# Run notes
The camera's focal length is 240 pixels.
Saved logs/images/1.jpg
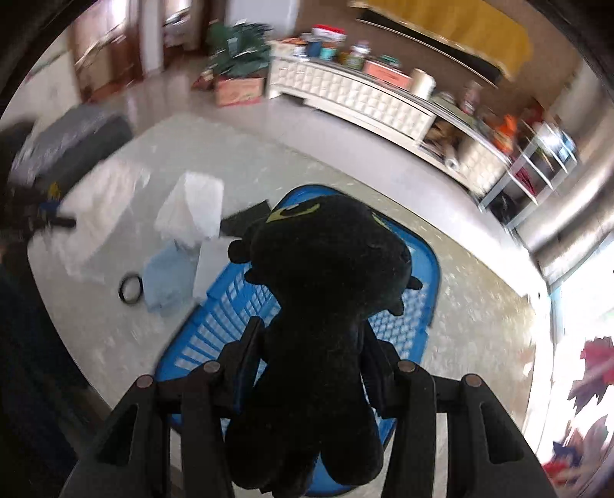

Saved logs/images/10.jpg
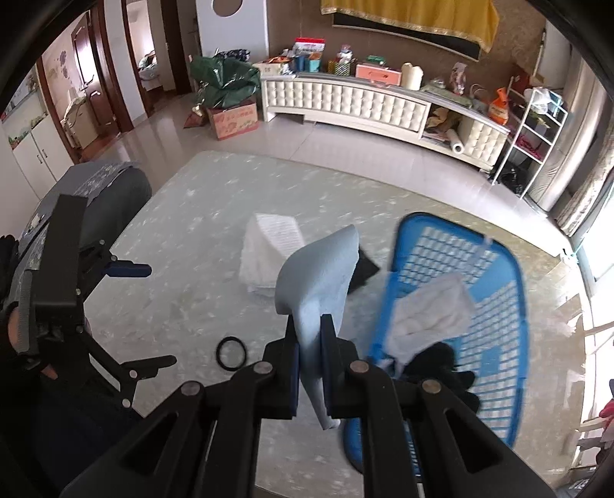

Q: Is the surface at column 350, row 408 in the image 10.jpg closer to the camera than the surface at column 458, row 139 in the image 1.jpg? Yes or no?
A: yes
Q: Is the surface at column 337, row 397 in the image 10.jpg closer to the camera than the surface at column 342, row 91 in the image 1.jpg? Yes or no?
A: yes
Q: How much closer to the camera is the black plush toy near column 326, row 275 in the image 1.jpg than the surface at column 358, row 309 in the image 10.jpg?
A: 224 mm
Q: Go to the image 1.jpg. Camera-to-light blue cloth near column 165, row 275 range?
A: 286 mm
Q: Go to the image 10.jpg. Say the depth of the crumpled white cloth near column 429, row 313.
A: 260 mm
